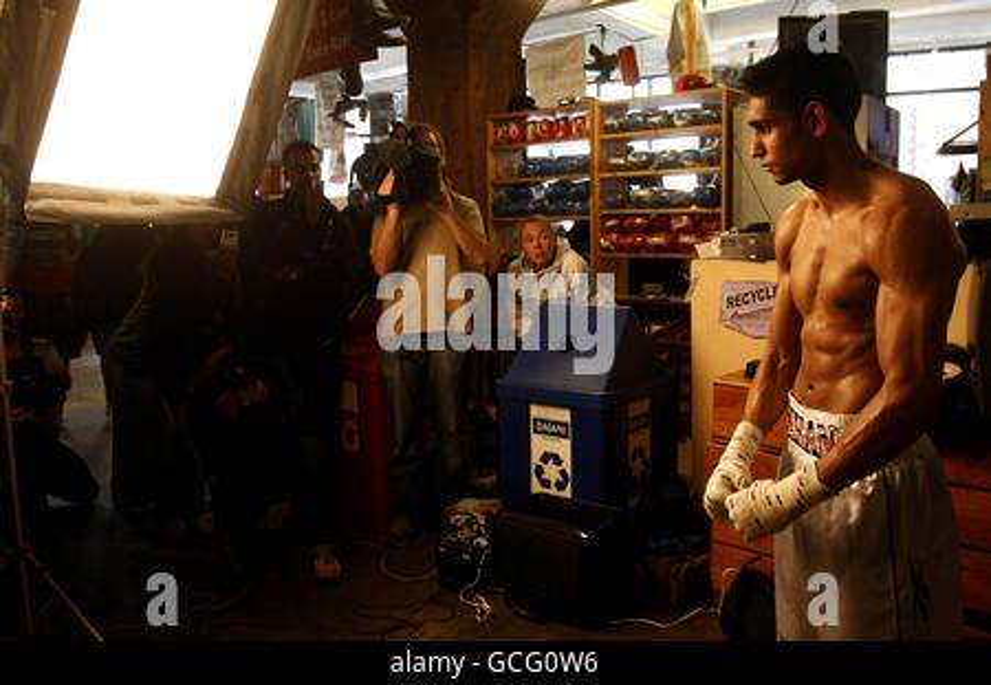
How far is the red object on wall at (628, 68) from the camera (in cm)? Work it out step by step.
Edge pixels: (625, 45), (631, 86)
Physical size ≈ 34.6 cm
Apparent size = √((631 - 625)² + (86 - 45)²) = 41 px
Focal length ≈ 780 px
Distance = focal length × physical size / apparent size = 780 × 34.6 / 41 = 658.2 cm
